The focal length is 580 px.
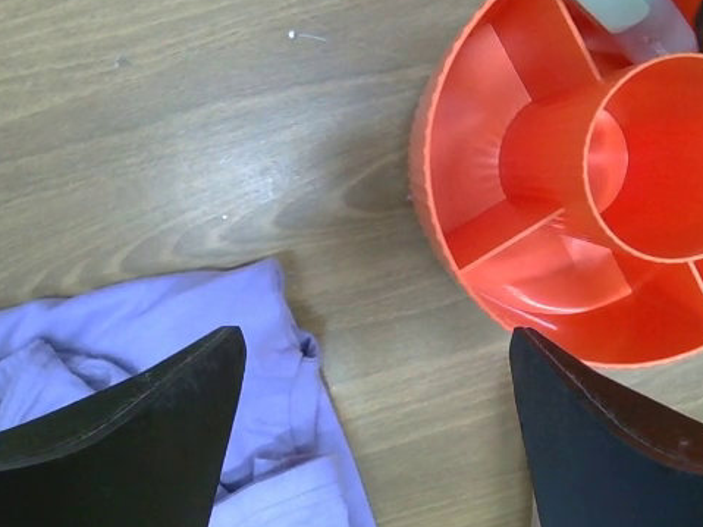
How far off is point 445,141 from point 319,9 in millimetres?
88

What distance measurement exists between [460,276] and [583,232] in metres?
0.043

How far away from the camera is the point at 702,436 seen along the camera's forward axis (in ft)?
0.240

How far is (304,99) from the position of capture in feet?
0.907

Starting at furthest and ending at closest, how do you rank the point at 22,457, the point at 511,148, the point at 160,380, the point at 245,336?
the point at 245,336 → the point at 511,148 → the point at 160,380 → the point at 22,457

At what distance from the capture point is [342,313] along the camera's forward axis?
0.294m

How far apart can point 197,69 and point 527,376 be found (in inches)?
8.53

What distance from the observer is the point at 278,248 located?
288 millimetres

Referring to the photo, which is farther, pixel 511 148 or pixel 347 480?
pixel 347 480

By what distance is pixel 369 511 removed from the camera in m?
0.307

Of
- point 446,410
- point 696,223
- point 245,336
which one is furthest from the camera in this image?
point 446,410

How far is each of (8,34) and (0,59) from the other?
0.012 meters

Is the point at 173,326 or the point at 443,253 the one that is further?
the point at 173,326

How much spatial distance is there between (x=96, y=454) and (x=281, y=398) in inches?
7.89

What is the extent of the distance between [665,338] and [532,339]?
11.8cm

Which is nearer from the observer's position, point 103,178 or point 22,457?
point 22,457

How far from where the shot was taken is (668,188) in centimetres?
21.3

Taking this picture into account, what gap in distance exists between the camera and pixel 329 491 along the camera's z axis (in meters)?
0.261

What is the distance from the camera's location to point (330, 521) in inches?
10.23

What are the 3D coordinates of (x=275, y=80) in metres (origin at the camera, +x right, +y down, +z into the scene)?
(-0.036, -0.086, 0.275)

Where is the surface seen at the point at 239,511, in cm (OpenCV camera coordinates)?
(-5.0, 11.1, 26.0)

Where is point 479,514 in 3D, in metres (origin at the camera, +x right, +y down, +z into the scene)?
(0.071, 0.140, 0.314)

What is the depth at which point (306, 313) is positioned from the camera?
0.294m
